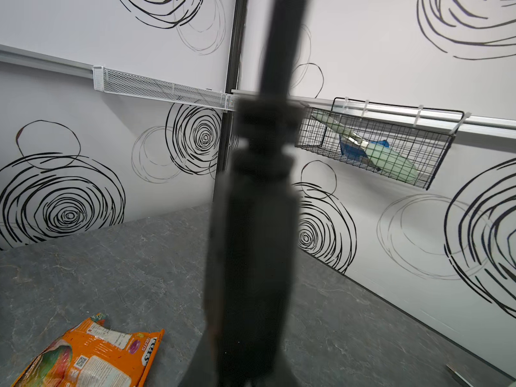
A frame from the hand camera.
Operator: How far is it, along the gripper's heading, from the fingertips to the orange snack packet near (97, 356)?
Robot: 0.10 m
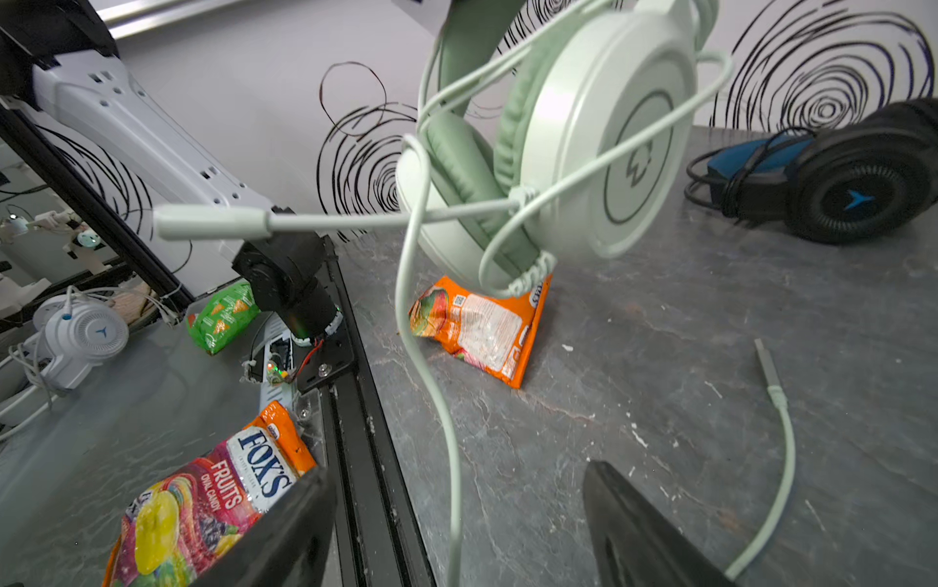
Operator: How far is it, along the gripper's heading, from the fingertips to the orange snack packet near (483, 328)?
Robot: 0.22 m
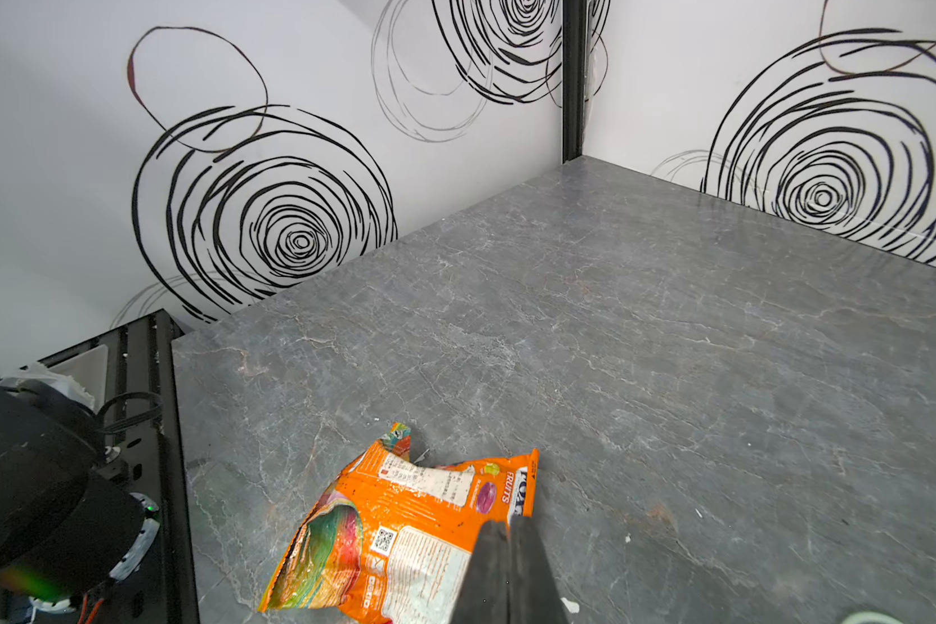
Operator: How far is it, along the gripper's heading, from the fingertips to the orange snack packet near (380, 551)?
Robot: 0.08 m
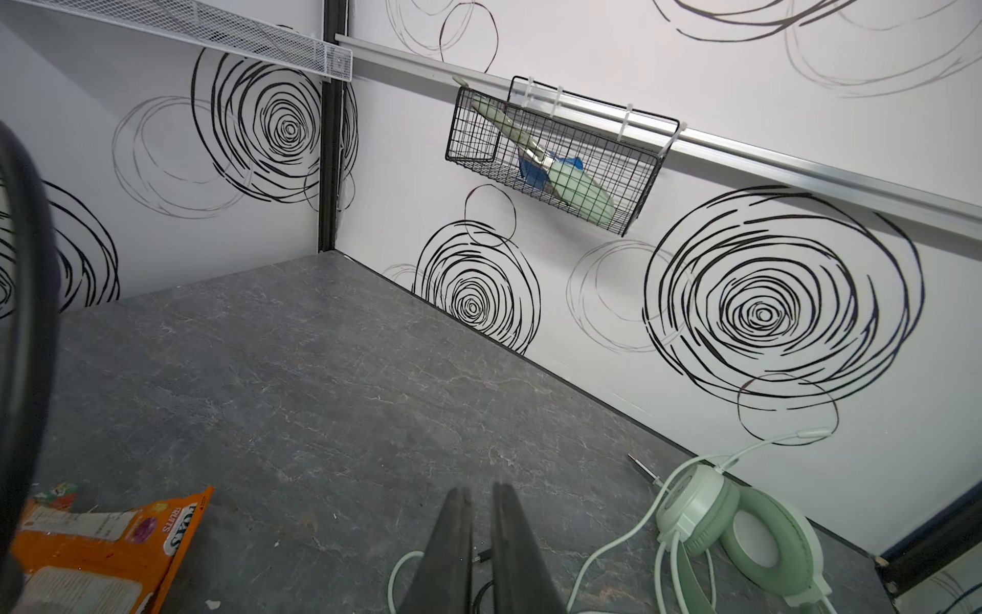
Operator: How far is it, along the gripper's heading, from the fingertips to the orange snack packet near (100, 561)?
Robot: 0.08 m
